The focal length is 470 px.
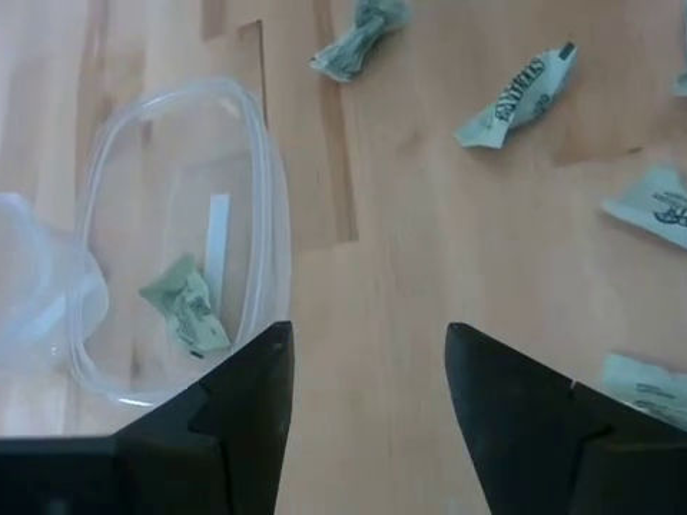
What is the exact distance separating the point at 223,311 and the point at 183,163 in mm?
95

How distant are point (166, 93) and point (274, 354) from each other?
10.06 inches

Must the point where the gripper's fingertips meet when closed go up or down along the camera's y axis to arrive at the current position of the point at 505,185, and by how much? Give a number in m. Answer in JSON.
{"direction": "up", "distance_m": 0.051}

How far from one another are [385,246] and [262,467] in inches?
5.76

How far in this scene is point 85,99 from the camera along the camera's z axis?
31.3 centimetres

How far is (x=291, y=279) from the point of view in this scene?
0.22 metres

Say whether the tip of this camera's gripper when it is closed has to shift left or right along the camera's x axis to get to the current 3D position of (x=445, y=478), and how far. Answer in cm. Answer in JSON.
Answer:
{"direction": "right", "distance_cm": 3.2}

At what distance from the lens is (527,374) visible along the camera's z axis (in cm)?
7.8

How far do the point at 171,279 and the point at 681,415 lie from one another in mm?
217

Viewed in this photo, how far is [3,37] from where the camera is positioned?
0.37 metres

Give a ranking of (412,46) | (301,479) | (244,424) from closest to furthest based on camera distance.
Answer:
(244,424)
(301,479)
(412,46)

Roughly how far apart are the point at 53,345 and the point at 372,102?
0.735 ft

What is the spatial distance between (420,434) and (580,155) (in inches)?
5.21

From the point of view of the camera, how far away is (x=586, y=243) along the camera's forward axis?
18.5cm

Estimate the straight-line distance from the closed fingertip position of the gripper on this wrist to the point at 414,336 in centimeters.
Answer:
9.1

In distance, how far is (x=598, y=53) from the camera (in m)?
0.20

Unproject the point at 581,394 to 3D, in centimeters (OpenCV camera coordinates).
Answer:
(3.6, 2.1, 7.1)

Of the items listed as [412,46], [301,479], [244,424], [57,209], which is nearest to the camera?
[244,424]

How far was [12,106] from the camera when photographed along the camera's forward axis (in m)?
0.34

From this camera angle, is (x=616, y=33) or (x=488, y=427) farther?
(x=616, y=33)

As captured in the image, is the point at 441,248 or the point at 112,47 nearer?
the point at 441,248

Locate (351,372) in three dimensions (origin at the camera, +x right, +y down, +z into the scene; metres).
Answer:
(0.003, 0.050, 0.200)

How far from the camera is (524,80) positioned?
7.90 inches

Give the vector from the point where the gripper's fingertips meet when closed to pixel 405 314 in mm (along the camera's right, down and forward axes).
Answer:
(20, 4, 91)

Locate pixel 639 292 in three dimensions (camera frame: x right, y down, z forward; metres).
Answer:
(0.110, 0.013, 0.174)

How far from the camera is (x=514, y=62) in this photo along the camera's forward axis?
21.7cm

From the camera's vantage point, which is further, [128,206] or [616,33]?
[128,206]
